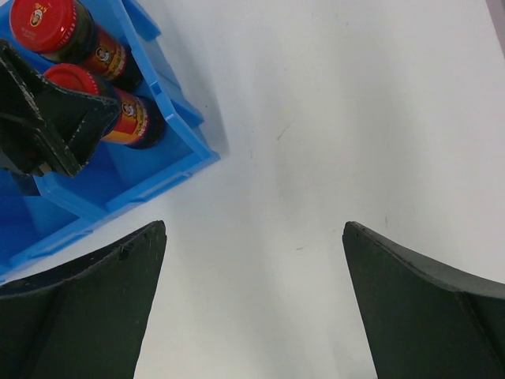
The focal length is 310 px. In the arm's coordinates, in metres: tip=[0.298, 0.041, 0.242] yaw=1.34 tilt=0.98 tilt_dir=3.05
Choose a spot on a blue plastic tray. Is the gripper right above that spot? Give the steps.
Blue plastic tray: pixel (123, 177)
Spot straight below the gripper: (295, 219)
Gap right in the image ≈ -0.224 m
Gap up in the image ≈ 0.056 m
Image right, in the arm's axes = (cos(yaw), sin(yaw)) = (cos(1.34), sin(1.34)) = (0.229, 0.973)
Image up, in the arm's axes = (-sin(yaw), cos(yaw)) = (-0.973, 0.229)
Move = gap right · image right + gap up · image up = -0.224 · (0.229, 0.973) + 0.056 · (-0.973, 0.229) = (-0.106, -0.205) m
Target = tip + move = (0.298, 0.041) + (-0.106, -0.205) = (0.192, -0.164) m
Distance to move = √((-0.106)² + (-0.205)²) = 0.231 m
Lined up (within 0.02 m)? 0.231 ≥ 0.02, so no
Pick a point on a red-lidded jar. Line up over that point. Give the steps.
Red-lidded jar: pixel (57, 29)
Spot straight below the gripper: (295, 219)
Gap right in the image ≈ -0.197 m
Gap up in the image ≈ 0.173 m
Image right, in the arm's axes = (cos(yaw), sin(yaw)) = (cos(1.34), sin(1.34)) = (0.229, 0.973)
Image up, in the arm's axes = (-sin(yaw), cos(yaw)) = (-0.973, 0.229)
Move = gap right · image right + gap up · image up = -0.197 · (0.229, 0.973) + 0.173 · (-0.973, 0.229) = (-0.213, -0.152) m
Target = tip + move = (0.298, 0.041) + (-0.213, -0.152) = (0.085, -0.111) m
Distance to move = √((-0.213)² + (-0.152)²) = 0.262 m
Lined up before the move (within 0.02 m)? 0.262 ≥ 0.02, so no
